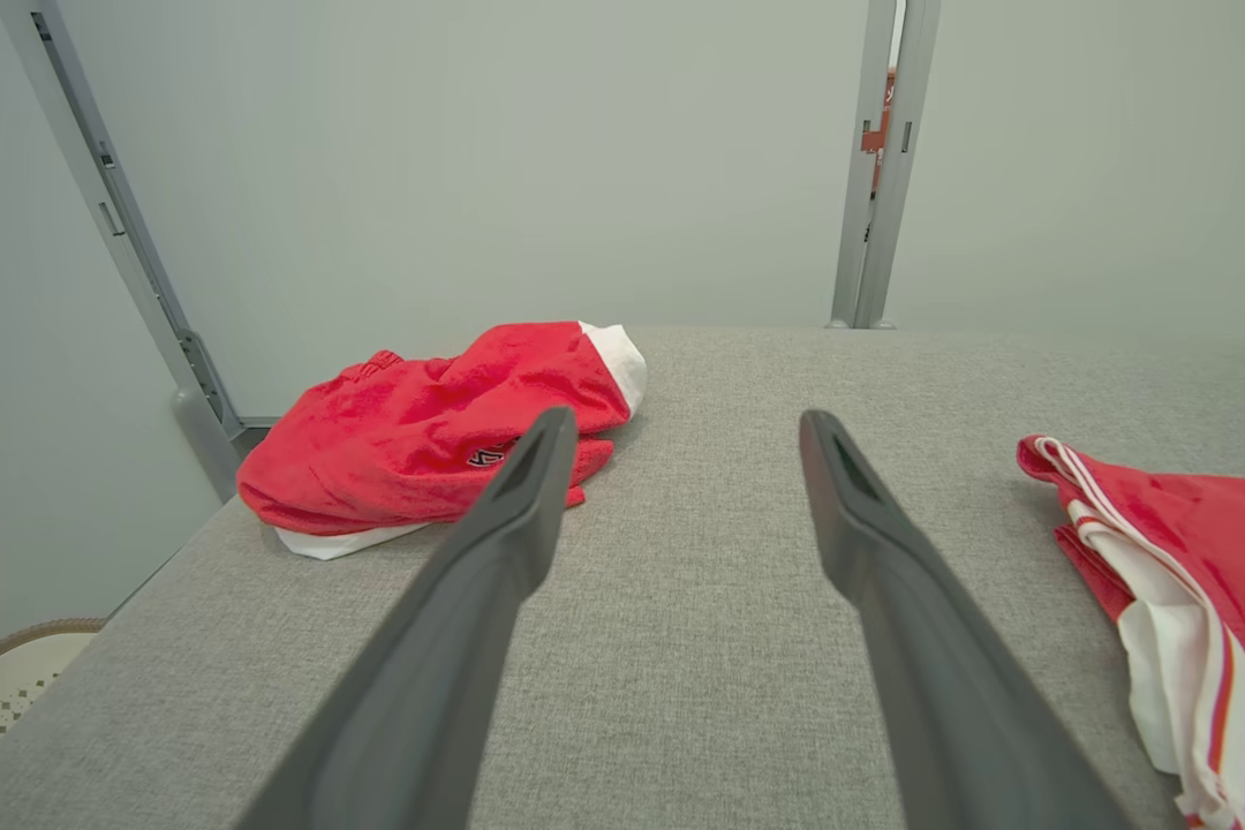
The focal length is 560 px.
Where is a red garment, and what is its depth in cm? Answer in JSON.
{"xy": [385, 447], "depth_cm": 25.9}
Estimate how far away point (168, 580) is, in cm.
27.3
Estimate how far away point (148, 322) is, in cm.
61.1
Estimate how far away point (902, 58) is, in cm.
64.4
